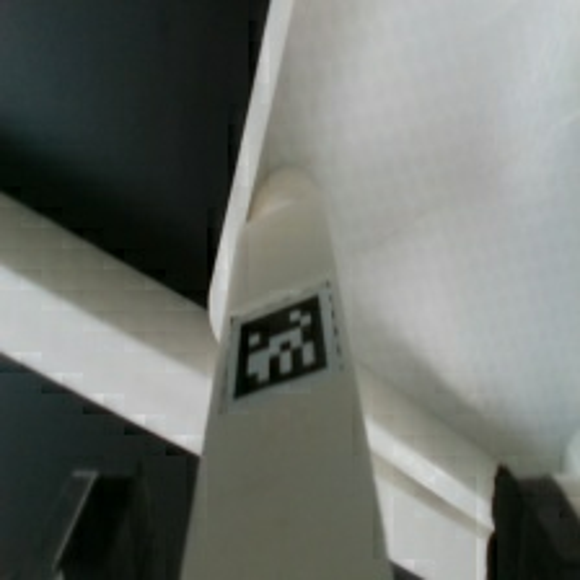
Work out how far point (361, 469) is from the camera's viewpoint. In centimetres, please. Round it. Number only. 7
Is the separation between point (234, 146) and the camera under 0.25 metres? yes
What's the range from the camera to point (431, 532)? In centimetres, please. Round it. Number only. 18
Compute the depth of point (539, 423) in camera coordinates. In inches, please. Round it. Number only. 8
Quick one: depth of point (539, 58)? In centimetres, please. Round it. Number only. 16
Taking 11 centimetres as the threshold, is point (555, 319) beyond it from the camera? yes
